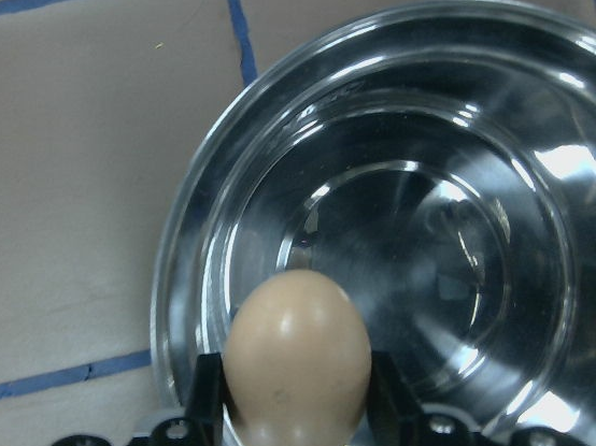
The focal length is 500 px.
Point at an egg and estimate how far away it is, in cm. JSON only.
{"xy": [298, 348], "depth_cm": 14.0}
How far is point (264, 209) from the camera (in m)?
0.249
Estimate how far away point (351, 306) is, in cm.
15.4
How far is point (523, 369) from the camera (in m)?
0.261
